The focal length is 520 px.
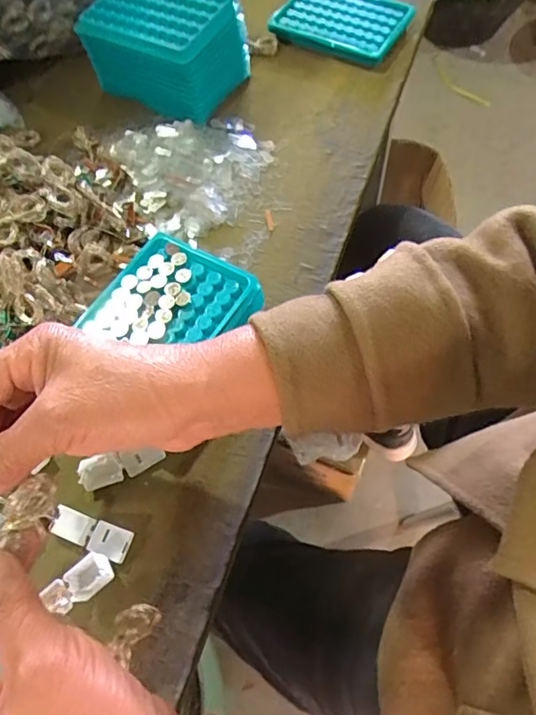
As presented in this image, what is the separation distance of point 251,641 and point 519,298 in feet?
1.313

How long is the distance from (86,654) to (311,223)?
0.343 metres

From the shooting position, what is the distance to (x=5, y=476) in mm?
231

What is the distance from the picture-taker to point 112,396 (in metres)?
0.223

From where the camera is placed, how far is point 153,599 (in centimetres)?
31.0

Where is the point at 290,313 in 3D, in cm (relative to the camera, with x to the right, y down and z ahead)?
(1.1, -2.2, 25.3)

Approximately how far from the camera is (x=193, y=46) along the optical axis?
43.8 centimetres

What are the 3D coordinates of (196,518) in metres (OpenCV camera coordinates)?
(-0.046, 0.103, 0.331)

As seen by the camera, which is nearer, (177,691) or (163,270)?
(177,691)

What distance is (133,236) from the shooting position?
429 millimetres

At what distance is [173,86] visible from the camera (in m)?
0.462

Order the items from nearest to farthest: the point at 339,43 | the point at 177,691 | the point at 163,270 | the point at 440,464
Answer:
the point at 177,691 < the point at 163,270 < the point at 440,464 < the point at 339,43

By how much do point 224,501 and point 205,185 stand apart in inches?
10.69

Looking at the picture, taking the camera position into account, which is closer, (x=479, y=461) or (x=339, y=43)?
(x=479, y=461)

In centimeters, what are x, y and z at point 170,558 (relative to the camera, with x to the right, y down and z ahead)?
(-6.1, 12.4, 32.1)

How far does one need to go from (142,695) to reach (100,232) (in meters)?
0.337

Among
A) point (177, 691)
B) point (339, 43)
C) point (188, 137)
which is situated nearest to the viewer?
point (177, 691)

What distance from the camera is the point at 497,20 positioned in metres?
1.576

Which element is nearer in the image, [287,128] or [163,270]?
[163,270]

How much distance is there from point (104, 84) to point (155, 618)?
1.590 feet

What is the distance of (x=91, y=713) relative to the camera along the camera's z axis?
19.3 cm

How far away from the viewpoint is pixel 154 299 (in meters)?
0.364

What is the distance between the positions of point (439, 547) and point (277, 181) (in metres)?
0.327
